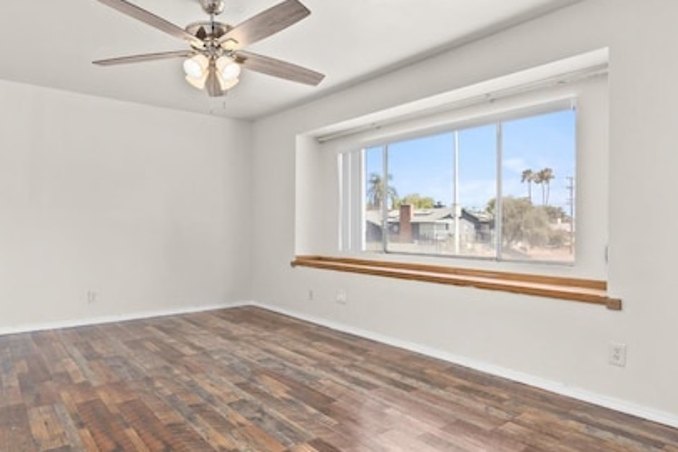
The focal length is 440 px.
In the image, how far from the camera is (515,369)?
130 inches

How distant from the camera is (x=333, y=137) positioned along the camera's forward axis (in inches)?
216

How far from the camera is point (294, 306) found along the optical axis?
17.4ft

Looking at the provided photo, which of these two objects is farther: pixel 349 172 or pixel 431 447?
pixel 349 172

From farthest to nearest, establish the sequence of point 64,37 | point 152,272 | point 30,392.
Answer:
point 152,272 → point 64,37 → point 30,392

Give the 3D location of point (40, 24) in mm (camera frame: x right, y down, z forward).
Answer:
(-2155, -1454, 2932)

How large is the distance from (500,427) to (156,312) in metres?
4.05

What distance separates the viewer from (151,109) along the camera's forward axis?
5.06 metres

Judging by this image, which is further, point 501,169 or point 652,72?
point 501,169

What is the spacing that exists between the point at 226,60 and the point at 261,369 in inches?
87.8

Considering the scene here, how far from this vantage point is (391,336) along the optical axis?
4192 mm

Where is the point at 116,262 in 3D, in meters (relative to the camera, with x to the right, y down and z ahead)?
(-2.60, 0.43, 4.80)

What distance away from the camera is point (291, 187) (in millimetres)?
5437

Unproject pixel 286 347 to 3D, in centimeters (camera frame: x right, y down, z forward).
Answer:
(-50, 110, 390)

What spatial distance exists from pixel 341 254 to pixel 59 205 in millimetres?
3247

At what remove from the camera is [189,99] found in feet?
15.9

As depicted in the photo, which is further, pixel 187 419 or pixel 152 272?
pixel 152 272

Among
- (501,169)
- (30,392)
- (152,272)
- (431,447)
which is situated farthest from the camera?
(152,272)

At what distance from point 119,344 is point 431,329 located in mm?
2812

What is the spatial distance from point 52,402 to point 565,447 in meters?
2.90

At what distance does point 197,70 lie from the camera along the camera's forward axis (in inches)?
105

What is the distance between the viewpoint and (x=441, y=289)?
12.5ft

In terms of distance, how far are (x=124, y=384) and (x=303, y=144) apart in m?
3.49
